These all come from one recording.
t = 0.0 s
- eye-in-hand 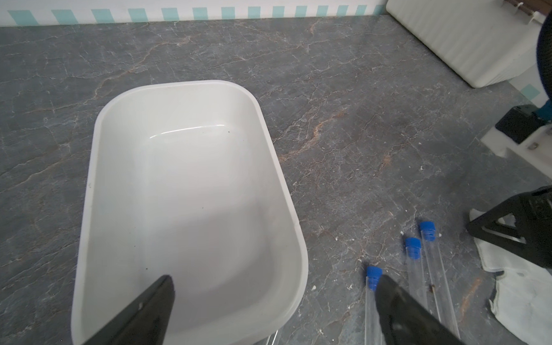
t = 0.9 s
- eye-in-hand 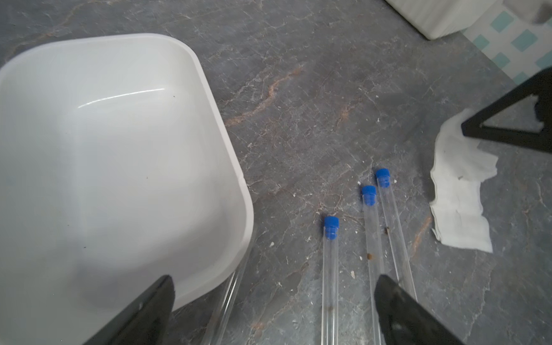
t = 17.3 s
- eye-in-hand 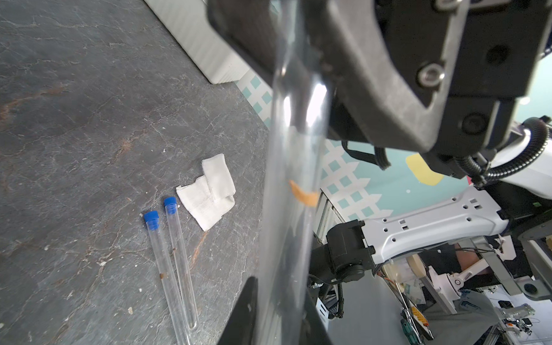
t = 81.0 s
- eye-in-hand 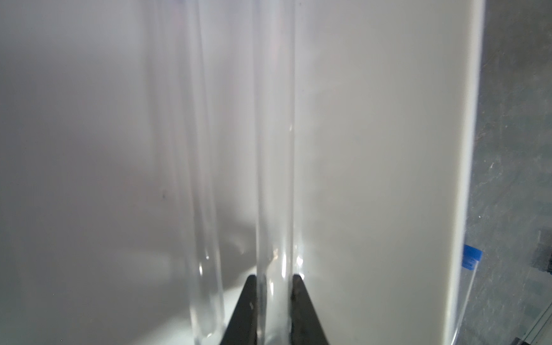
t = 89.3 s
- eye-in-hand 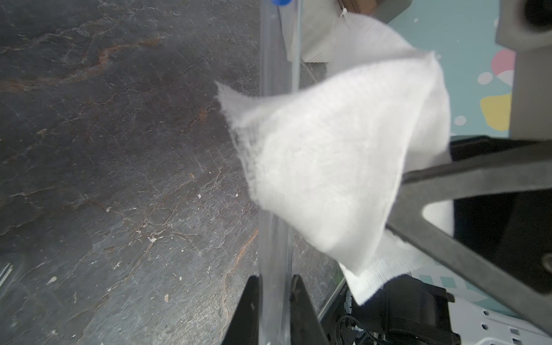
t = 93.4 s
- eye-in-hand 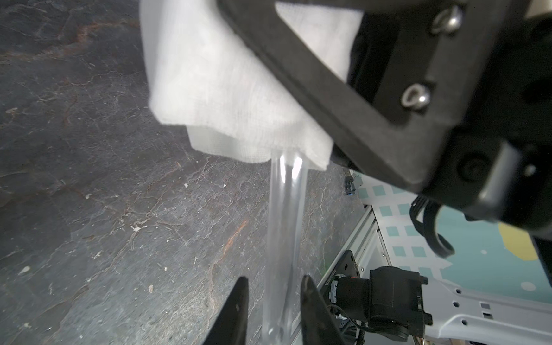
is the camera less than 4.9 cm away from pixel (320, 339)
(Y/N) N
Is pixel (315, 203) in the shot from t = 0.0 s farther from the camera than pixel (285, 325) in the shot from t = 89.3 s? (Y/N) Y
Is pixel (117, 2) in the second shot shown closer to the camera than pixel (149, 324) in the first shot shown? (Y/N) N
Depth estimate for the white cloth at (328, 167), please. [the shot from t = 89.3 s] around 6.1 cm
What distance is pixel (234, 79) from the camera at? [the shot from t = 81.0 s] around 8.6 cm
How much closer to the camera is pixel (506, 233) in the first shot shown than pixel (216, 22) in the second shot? 9.4 cm
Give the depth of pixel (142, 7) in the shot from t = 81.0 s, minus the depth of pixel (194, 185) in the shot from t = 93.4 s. -18.8 cm
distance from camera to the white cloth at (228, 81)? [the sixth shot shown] around 6.3 cm
